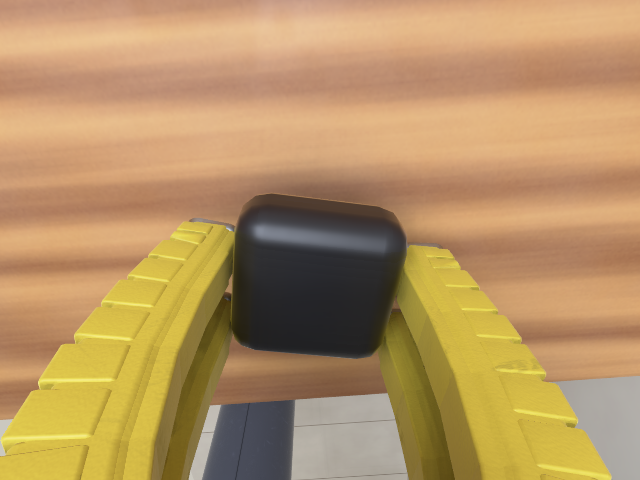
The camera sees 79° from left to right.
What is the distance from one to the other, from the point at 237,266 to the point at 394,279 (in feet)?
0.163

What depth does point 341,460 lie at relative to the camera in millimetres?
1403

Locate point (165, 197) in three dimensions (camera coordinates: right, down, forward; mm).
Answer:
(-72, -20, 179)

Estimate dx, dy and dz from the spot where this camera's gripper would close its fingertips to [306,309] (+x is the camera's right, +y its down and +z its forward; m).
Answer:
(-0.001, 0.004, -0.021)

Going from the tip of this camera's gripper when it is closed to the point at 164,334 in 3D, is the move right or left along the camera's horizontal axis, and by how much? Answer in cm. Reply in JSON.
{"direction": "left", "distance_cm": 3.1}

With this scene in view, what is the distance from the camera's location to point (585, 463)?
0.068m

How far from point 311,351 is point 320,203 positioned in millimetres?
51

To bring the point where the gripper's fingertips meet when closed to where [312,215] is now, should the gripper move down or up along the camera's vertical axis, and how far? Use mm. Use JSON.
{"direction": "up", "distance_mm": 26}

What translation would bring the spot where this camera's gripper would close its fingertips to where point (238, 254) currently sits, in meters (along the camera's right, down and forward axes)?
(-0.022, -0.014, -0.027)

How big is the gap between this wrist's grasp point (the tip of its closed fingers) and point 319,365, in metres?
0.099

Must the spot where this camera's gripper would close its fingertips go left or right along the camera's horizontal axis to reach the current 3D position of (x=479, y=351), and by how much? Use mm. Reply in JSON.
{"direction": "right", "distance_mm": 41}

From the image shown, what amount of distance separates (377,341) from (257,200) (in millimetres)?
63

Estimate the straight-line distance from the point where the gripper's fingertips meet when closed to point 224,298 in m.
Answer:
0.033

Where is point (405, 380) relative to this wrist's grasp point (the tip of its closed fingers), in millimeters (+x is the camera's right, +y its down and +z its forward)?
(30, 26, -23)

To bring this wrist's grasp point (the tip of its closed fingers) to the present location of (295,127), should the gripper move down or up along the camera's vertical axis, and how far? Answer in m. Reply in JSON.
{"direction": "up", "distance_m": 0.067}

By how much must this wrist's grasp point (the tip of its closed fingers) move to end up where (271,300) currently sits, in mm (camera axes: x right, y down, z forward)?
(-12, 0, -23)

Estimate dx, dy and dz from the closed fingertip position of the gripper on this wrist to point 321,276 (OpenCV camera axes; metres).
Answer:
(0.004, -0.007, -0.027)

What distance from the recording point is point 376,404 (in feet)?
4.181

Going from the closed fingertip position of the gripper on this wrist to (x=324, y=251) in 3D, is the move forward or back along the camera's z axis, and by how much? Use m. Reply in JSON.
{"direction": "back", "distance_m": 0.031}

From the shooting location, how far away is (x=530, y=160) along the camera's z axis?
174 mm
